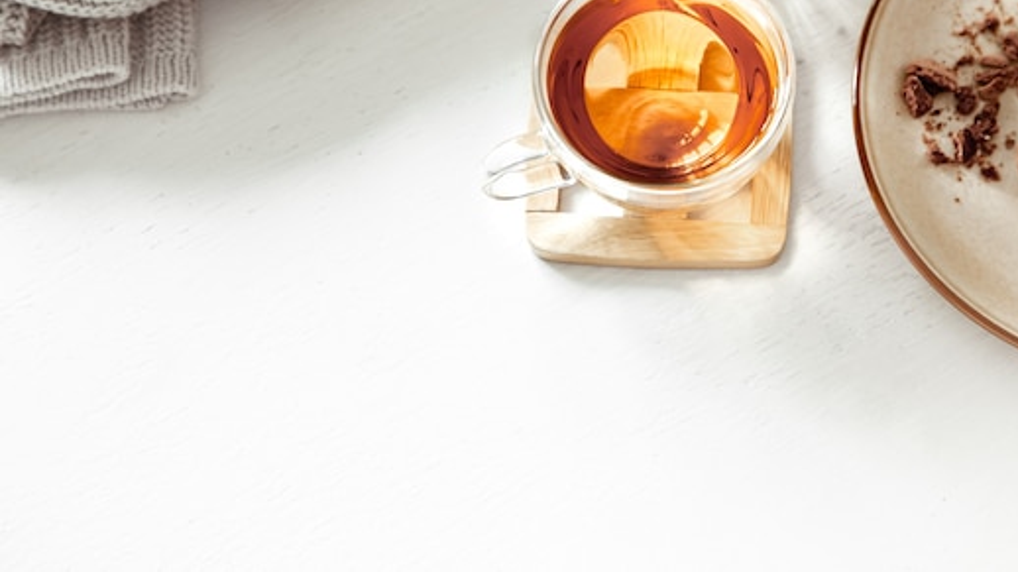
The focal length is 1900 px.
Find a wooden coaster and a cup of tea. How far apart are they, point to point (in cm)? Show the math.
Wooden coaster: pixel (667, 230), depth ≈ 68.9 cm
Cup of tea: pixel (653, 89), depth ≈ 68.6 cm
Offset across the image ≈ 5.1 cm
Depth offset = 68.9 − 68.6 = 0.3 cm
Distance = √(offset across the image² + depth offset²) = √(5.1² + 0.3²) = 5.1 cm
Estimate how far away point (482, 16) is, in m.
0.723
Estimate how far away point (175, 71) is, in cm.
71.0
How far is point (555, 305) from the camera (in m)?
0.698
